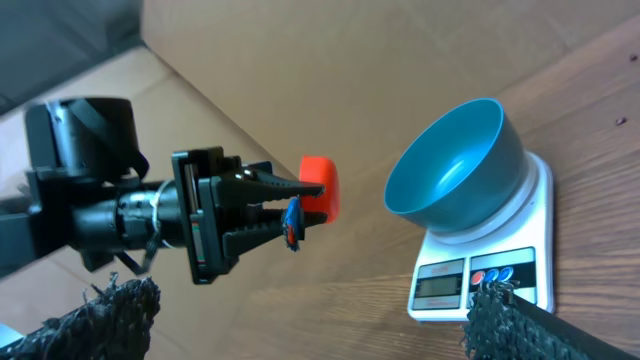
For the blue bowl at (472, 183), the width is 13.5 centimetres.
From the viewpoint of this photo, the blue bowl at (472, 183) is 30.0 centimetres away.
The distance separating the white scale at (498, 251) and the blue bowl at (472, 183) is roughly 7.9 centimetres.
